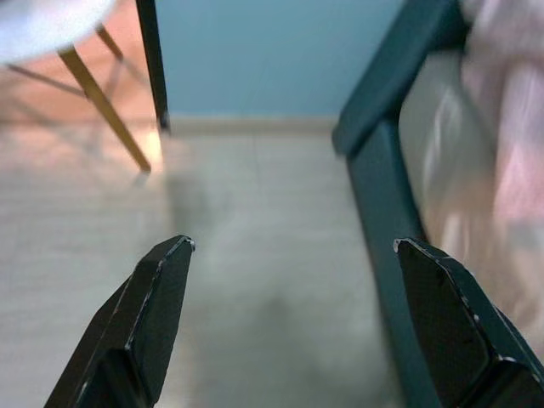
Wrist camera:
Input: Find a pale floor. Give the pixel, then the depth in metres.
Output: <254, 280>, 0.816 metres
